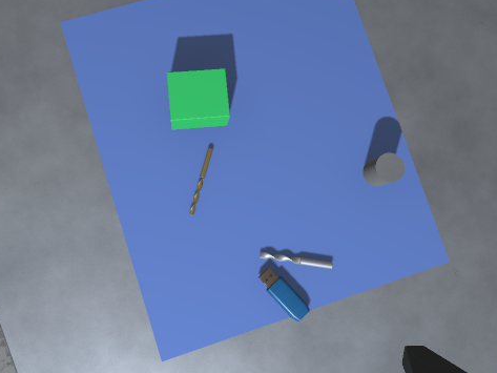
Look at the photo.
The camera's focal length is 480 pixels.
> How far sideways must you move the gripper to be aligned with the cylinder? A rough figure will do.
Right 14 centimetres.
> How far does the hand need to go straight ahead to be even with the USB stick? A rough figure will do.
~23 centimetres.
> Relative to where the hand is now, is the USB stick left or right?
Right.
